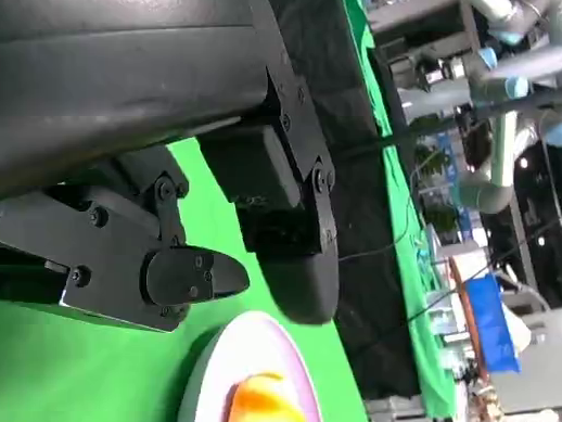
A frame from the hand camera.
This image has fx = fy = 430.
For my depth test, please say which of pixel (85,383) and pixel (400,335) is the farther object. I'd go with pixel (400,335).
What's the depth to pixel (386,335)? It's about 100.8 cm away.
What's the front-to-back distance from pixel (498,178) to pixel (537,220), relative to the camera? Pixel (537,220) sits 389.3 cm further back.
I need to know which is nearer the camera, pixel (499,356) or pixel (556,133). I'd say pixel (499,356).
